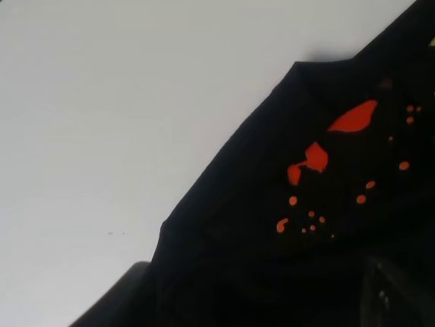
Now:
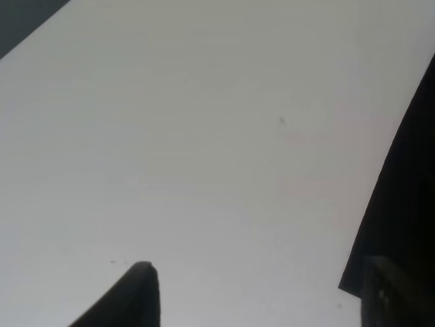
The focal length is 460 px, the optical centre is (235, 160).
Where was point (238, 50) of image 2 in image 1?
[237, 7]
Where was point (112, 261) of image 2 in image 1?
[110, 236]
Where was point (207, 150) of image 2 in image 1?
[206, 117]
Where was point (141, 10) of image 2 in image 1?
out of view
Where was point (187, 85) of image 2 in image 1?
[182, 47]
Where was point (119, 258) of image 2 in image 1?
[117, 232]
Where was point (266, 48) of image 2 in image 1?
[267, 4]
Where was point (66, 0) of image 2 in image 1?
out of view
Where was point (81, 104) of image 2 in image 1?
[71, 70]
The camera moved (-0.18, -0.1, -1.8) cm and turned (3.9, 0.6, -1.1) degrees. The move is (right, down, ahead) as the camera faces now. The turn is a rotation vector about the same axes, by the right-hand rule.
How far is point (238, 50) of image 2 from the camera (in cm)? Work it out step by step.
Match in image 1: (237, 7)
Lens distortion: small
Corrected for the turn = (237, 7) rotated by (-3.9, -0.6, 1.1) degrees = (235, 41)
Parallax in y = 41 - 50 = -9 px, too small to triangulate
Depth by eye ≈ 30.3 cm
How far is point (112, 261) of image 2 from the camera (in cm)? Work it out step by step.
Match in image 1: (110, 236)
Lens distortion: small
Corrected for the turn = (110, 236) rotated by (-3.9, -0.6, 1.1) degrees = (101, 266)
Parallax in x = 101 - 112 = -11 px
Pixels from centre = 101 - 235 = -134 px
Depth = (focal length · move right - pixels from centre · move ahead) / parallax = (460 · (-0.18) - (-134) · (-1.8)) / (-11) = (-82.8 - 241.2) / (-11) = -324 / (-11) = 29.5 cm
